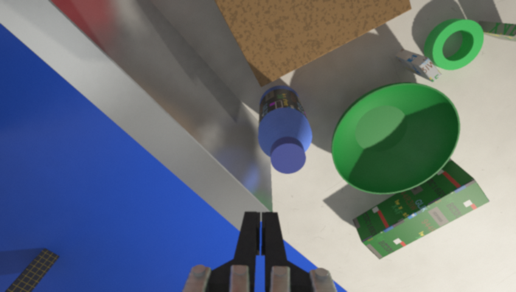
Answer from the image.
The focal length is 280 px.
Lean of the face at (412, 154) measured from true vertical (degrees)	54
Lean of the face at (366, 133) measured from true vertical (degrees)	90
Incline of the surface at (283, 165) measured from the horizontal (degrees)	0
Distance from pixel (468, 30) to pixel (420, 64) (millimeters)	78
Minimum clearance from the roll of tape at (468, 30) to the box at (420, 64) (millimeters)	13
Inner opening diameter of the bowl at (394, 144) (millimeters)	143
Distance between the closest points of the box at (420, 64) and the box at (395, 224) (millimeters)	154
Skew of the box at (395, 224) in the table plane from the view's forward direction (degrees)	45
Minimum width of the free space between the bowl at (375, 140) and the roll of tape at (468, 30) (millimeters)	27
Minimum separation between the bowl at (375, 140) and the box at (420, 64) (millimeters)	6
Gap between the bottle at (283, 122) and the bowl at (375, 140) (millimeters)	38
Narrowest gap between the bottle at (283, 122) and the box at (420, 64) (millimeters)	119
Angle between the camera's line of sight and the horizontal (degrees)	62
